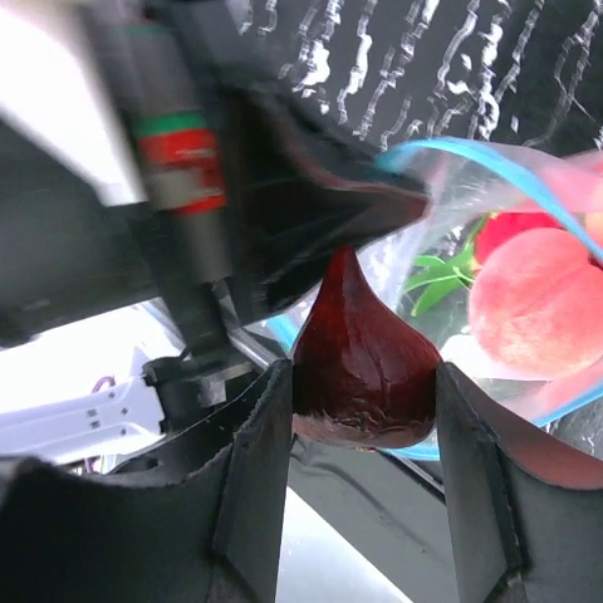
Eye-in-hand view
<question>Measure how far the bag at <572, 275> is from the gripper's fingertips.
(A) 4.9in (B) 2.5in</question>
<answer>A</answer>
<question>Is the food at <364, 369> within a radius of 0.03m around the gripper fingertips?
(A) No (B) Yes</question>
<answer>B</answer>
